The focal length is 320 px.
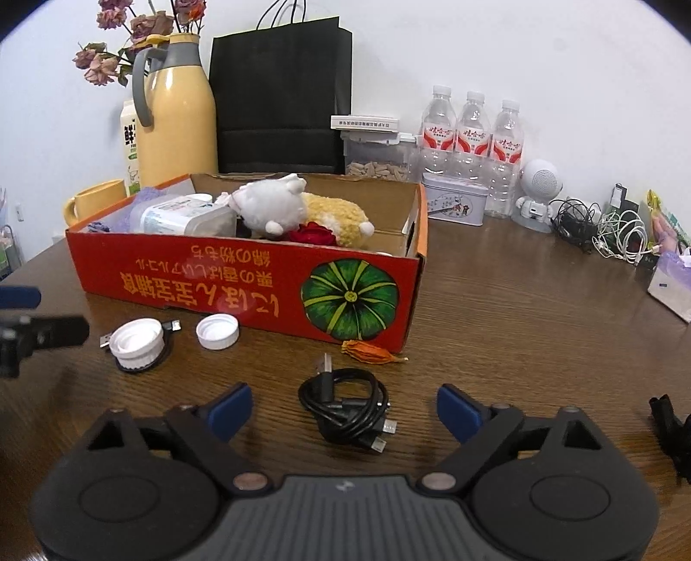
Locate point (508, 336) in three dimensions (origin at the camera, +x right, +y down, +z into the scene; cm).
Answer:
(12.8, 2.0, 23.1)

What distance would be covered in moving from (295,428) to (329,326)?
71mm

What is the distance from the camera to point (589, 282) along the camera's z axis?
33.6cm

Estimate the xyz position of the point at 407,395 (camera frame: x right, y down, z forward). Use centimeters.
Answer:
(3.5, 4.9, 18.0)

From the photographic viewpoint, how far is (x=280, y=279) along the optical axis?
0.628 ft

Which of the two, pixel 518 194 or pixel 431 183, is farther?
pixel 518 194

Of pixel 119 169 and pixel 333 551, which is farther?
pixel 119 169

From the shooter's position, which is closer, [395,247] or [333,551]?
[333,551]

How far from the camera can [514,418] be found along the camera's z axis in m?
0.079

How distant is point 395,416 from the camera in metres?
0.167

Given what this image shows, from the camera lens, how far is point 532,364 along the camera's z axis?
20.4cm

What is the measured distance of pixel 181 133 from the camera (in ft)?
1.214

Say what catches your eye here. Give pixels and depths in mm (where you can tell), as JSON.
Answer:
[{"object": "tin", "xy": [455, 200], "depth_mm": 448}, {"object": "tissue pack", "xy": [672, 281]}, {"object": "large white cap", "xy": [136, 340], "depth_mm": 180}, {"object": "small white cap", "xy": [217, 330], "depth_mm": 205}, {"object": "red cardboard box", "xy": [241, 281], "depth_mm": 199}, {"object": "dried orange flower", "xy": [372, 352], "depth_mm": 196}]

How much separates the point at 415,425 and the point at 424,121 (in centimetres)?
50.9

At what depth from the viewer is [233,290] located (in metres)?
0.204

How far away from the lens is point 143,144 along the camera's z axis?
1.196ft

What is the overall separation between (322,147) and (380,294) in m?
0.380

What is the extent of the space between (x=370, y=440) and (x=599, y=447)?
0.105m
